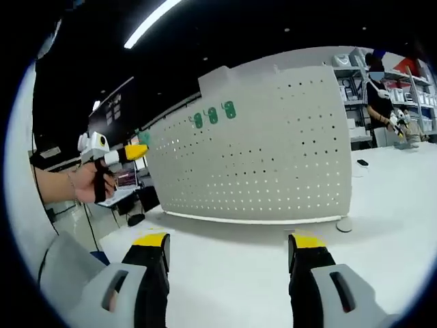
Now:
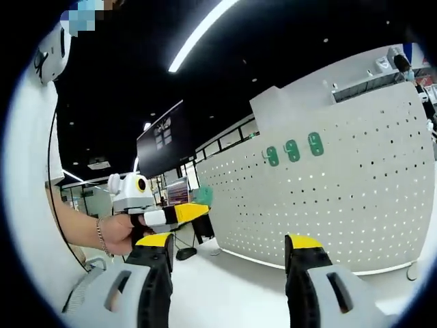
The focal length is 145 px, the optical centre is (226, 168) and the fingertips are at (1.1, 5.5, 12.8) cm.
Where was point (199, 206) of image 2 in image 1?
[141, 146]
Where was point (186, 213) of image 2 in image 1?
[133, 152]
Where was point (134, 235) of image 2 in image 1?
[96, 180]
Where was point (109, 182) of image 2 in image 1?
[79, 142]
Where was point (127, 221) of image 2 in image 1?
[92, 166]
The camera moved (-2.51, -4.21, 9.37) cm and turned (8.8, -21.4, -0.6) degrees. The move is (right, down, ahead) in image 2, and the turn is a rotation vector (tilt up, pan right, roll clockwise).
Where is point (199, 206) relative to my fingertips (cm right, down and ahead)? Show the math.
In image 1: (141, 146)
Lens distortion: too large to triangulate
Depth by eye ≈ 20.1 cm
Right of the camera ≈ -4.0 cm
Down from the camera ≈ 5.5 cm
Offset = (right, down, depth) − fingertips = (-4.0, 5.5, 20.1) − (1.1, 5.5, 12.8) = (-5.1, 0.0, 7.3) cm
Between the fingers? no
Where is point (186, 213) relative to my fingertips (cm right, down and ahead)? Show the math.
In image 1: (133, 152)
Lens distortion: too large to triangulate
Depth by eye ≈ 19.4 cm
Right of the camera ≈ -5.7 cm
Down from the camera ≈ 6.5 cm
Offset = (right, down, depth) − fingertips = (-5.7, 6.5, 19.4) − (1.1, 5.5, 12.8) = (-6.8, 1.0, 6.6) cm
Between the fingers? no
